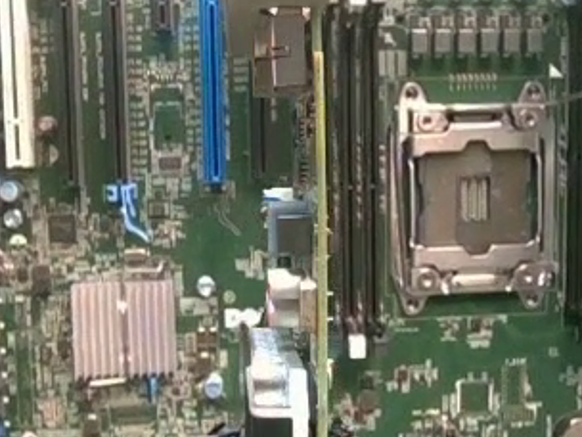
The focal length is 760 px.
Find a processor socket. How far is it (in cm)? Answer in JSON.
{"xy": [471, 167], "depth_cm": 33.3}
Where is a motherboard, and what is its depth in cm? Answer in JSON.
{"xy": [492, 135], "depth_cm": 33.0}
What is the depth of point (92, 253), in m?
0.327
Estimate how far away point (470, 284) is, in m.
0.336
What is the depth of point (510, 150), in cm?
33.4
